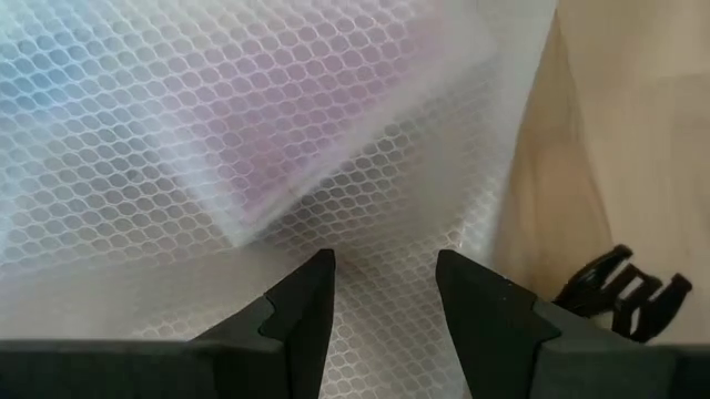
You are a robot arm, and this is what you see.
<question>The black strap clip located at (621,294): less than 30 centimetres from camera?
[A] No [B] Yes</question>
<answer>B</answer>
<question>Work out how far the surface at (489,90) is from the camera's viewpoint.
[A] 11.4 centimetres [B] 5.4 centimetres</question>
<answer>A</answer>
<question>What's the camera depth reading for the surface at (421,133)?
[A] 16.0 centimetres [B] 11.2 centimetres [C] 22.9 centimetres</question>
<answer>B</answer>
